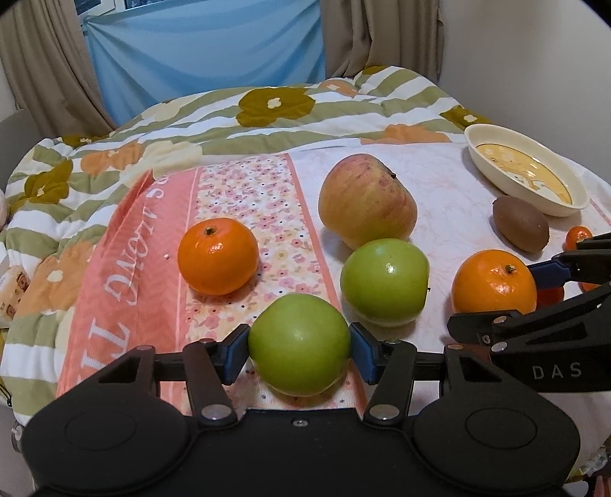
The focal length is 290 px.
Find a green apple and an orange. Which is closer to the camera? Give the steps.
Green apple: at (300, 338), depth ≈ 12.2 cm
Orange: at (217, 250), depth ≈ 17.9 cm
Depths: 12.2 < 17.9
Closer to the camera: green apple
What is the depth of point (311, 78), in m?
1.281
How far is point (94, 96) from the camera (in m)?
0.906
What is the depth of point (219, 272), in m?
0.181
